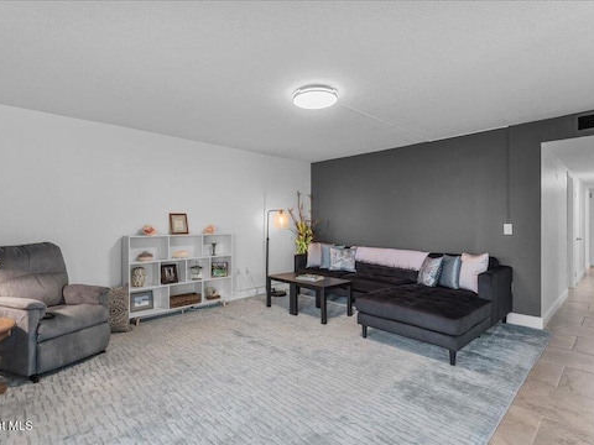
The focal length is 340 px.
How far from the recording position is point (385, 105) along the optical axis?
11.5 ft

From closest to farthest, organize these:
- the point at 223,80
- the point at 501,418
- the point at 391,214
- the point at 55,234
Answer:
1. the point at 501,418
2. the point at 223,80
3. the point at 55,234
4. the point at 391,214

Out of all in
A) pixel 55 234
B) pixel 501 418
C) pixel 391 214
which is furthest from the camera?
pixel 391 214

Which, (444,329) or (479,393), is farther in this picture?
(444,329)

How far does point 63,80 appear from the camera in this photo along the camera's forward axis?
2865 mm

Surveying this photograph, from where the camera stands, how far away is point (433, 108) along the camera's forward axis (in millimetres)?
3601

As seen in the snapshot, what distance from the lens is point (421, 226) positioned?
5.27 metres

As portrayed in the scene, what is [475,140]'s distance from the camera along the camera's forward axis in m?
4.63

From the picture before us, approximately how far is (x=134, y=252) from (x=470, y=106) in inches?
171

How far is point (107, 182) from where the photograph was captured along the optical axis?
418 cm

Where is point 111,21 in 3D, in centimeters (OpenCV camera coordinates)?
(-112, -121, 201)

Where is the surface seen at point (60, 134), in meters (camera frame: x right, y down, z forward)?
(-2.73, -1.02, 3.81)

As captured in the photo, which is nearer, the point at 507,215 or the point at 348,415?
the point at 348,415

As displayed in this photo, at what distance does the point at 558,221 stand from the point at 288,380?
4645 millimetres

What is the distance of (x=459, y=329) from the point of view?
3.06 metres

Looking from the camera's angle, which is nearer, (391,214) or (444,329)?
(444,329)

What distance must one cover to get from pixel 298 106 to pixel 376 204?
2915 mm

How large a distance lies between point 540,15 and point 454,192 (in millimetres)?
3128

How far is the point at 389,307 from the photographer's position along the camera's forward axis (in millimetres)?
3511

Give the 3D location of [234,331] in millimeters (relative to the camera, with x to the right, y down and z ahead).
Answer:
(-735, 1281, 3918)

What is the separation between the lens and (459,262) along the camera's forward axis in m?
4.24

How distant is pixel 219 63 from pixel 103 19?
31.4 inches

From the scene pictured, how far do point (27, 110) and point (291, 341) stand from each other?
3804mm
